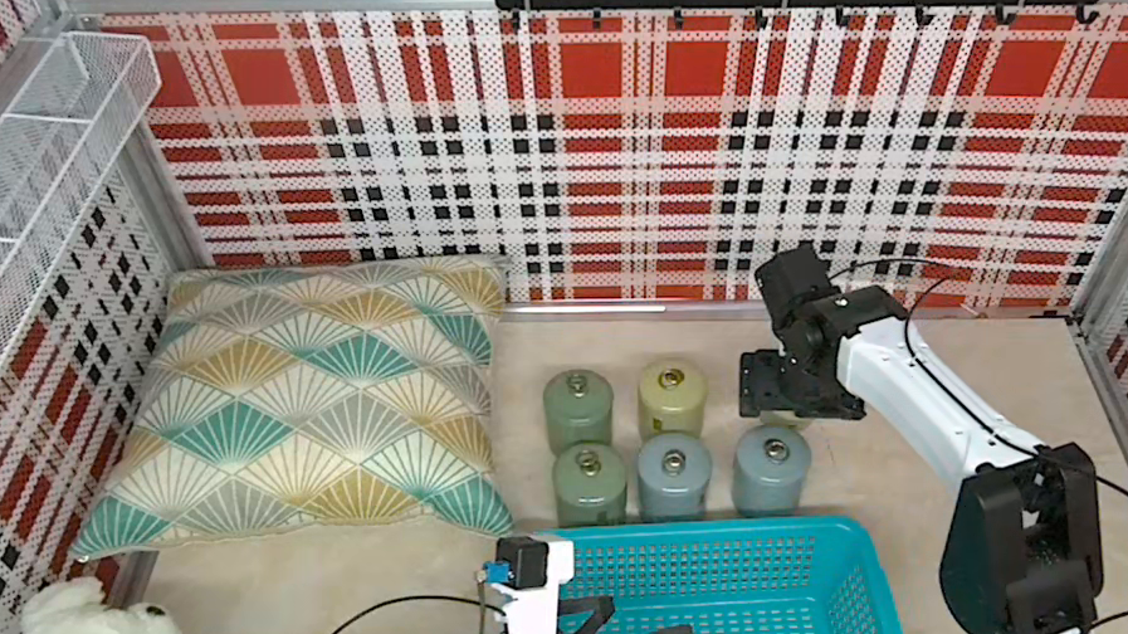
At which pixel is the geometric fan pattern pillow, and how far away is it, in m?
(340, 395), 0.936 m
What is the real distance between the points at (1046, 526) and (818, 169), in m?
0.61
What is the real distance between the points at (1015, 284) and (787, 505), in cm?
49.2
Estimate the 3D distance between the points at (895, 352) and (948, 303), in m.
0.61
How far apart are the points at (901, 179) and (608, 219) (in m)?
0.37
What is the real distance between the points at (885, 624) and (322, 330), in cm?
64.4
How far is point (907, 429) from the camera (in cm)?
69.6
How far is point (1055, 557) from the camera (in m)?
0.63
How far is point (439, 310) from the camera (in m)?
1.06
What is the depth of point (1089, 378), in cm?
117.2
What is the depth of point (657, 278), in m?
1.27
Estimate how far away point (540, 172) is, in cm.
112.8
